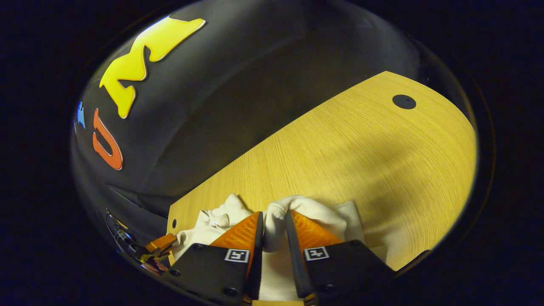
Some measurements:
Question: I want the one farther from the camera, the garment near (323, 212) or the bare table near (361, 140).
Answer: The bare table.

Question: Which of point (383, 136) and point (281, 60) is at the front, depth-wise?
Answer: Point (383, 136).

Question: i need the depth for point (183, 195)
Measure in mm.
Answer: 512 millimetres.

